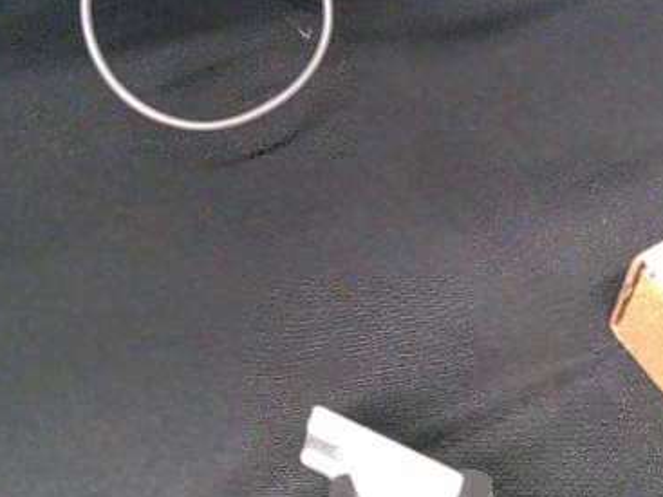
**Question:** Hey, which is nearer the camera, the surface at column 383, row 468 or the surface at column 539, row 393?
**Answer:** surface at column 383, row 468

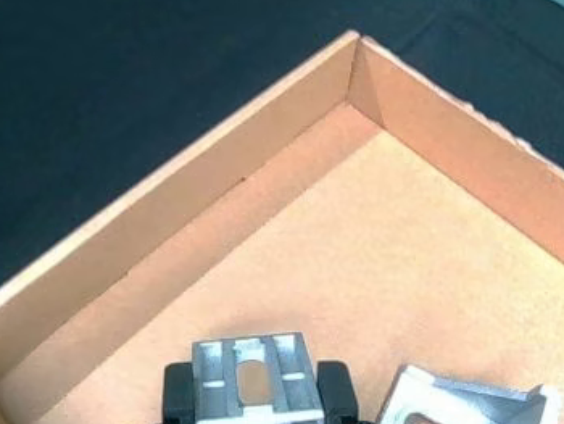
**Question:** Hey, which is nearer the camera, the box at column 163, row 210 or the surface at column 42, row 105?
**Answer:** box at column 163, row 210

